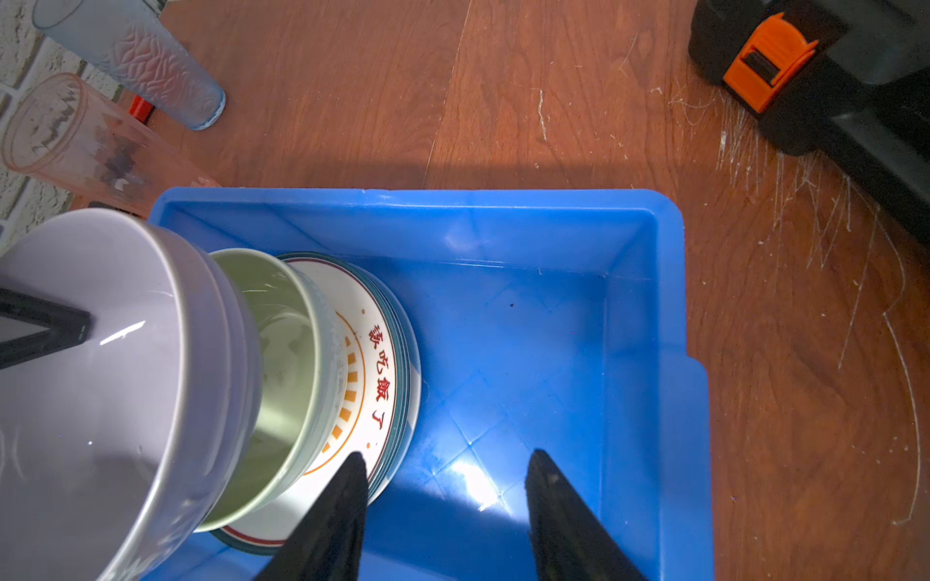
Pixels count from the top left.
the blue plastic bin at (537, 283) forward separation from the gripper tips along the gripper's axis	170 millimeters
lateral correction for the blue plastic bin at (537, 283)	right
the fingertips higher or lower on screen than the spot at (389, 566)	higher
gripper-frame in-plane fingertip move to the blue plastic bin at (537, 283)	right by 76 millimeters, down by 30 millimeters
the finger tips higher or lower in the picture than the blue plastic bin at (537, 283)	lower
